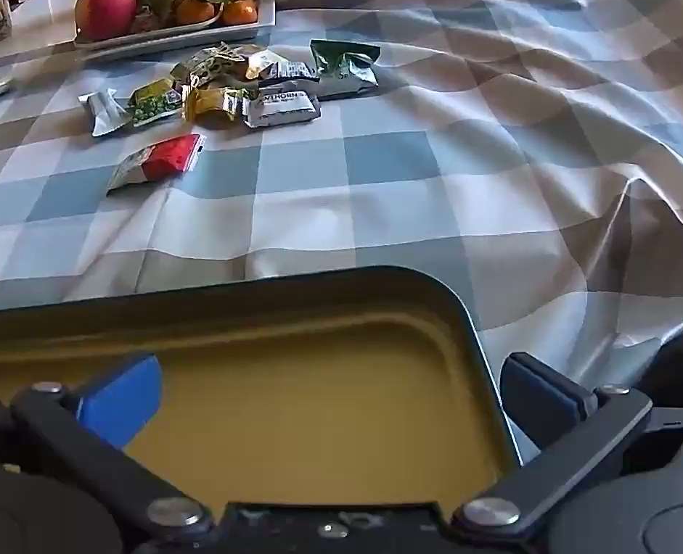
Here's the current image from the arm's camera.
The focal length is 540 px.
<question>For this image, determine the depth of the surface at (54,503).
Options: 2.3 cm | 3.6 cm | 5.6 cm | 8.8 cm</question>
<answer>5.6 cm</answer>
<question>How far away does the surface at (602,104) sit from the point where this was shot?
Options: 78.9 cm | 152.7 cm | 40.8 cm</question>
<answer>40.8 cm</answer>
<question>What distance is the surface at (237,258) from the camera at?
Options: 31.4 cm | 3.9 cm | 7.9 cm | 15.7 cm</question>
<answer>31.4 cm</answer>
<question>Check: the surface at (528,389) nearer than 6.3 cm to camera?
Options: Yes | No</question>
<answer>No</answer>
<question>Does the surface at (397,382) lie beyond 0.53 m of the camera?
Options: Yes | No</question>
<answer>No</answer>
